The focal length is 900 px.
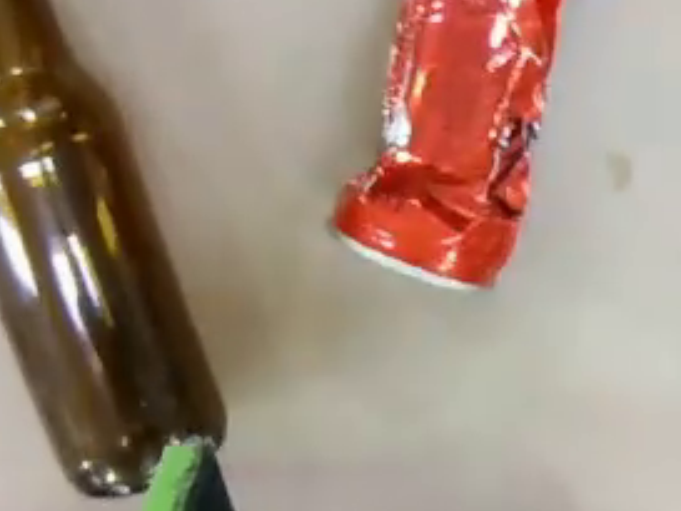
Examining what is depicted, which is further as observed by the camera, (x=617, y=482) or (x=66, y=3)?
(x=617, y=482)

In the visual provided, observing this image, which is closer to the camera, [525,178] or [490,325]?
[525,178]

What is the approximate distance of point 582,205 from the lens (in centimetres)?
28.3

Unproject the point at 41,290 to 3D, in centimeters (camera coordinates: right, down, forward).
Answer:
(-8.2, 1.0, 23.9)

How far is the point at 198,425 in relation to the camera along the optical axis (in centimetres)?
26.2

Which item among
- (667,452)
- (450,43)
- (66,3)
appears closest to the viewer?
(450,43)

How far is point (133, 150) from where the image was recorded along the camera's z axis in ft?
0.927

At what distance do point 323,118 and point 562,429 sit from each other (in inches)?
5.22

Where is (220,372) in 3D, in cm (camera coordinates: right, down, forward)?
(-4.0, 3.9, 29.8)

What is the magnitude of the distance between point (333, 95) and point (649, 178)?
4.16 inches

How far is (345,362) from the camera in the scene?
11.65 inches

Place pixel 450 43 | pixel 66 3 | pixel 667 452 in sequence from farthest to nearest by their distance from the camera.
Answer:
pixel 667 452 > pixel 66 3 > pixel 450 43

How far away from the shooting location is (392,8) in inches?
10.66

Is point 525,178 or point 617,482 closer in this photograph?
point 525,178

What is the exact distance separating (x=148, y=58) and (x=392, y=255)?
105mm

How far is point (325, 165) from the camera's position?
28.2cm

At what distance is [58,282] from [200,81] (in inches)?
3.15

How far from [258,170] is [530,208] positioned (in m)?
0.087

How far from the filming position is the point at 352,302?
291mm

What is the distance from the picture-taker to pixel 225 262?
0.290 m

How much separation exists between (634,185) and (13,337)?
197mm

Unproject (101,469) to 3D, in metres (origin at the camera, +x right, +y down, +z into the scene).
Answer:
(-0.069, 0.062, 0.251)

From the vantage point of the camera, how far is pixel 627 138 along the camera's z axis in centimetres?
27.8
